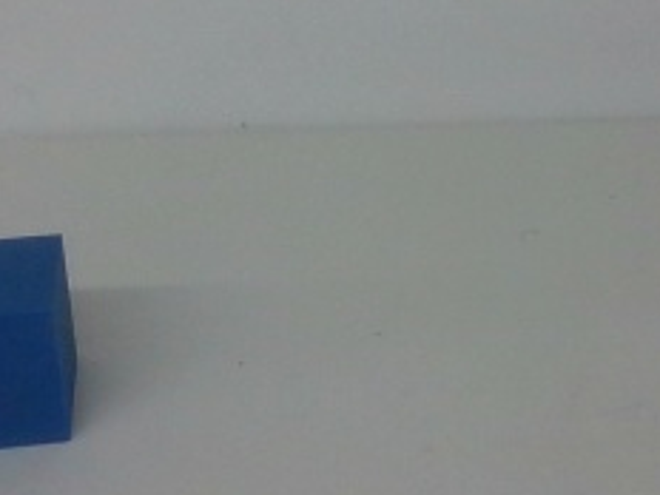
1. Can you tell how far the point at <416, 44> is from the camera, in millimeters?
633
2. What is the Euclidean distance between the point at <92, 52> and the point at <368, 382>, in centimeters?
26.9
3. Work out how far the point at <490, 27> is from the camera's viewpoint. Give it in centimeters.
62.8
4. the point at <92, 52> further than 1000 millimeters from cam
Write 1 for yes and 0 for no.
0
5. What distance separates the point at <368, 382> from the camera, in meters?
0.455
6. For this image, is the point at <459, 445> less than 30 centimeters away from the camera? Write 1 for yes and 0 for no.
0
